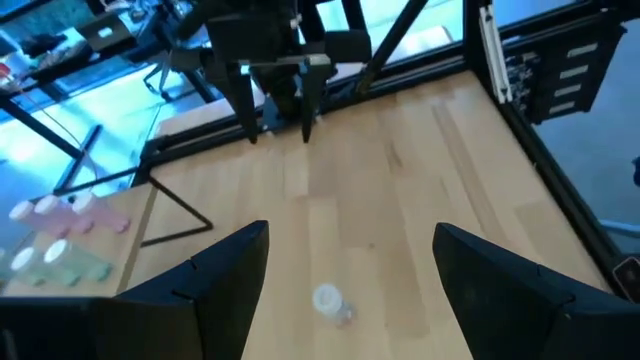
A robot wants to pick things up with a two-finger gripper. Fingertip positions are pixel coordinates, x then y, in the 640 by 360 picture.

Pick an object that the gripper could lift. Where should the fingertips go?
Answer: [[318, 322], [348, 290]]

